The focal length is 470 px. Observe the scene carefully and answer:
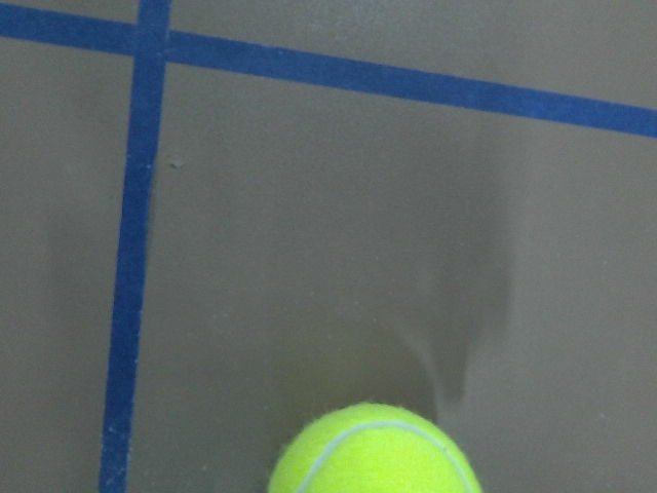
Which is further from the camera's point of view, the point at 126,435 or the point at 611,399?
the point at 611,399

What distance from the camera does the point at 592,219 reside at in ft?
0.59

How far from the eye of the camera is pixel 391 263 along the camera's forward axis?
174 mm

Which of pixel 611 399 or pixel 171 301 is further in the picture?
pixel 611 399

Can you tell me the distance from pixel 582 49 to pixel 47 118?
0.610 feet

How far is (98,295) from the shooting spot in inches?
6.45

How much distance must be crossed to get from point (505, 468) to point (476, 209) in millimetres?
107

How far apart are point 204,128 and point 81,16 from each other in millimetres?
51

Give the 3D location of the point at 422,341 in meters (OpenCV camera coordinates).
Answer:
(0.036, 0.037, 0.180)

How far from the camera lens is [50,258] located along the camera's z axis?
16.0 cm

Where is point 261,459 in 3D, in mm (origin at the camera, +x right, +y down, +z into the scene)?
(-25, 81, 179)

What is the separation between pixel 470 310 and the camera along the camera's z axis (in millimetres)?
180

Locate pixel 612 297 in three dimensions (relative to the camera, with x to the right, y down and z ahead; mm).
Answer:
(112, 21, 186)

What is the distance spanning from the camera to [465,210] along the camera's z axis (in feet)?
0.57

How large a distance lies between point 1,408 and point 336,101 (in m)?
0.16

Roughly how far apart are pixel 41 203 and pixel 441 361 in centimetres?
15.3

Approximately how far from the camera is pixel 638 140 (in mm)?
177

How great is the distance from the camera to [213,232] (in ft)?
0.54

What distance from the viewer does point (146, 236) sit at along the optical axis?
0.16m

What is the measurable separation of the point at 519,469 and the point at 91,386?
0.17 meters

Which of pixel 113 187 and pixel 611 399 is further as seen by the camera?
pixel 611 399
